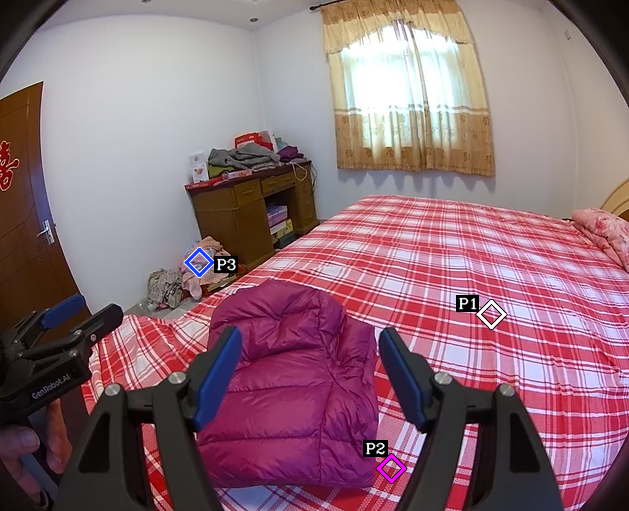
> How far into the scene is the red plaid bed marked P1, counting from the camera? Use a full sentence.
The camera sees the red plaid bed marked P1 at a depth of 15.2 inches.
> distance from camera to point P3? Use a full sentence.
Seen from the camera, point P3 lies at a depth of 67.5 inches.
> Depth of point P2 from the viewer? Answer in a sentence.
The distance from the camera to point P2 comes out to 7.3 inches.
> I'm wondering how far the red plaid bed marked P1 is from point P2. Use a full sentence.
The direct distance between point P2 and the red plaid bed marked P1 works out to 14.7 inches.
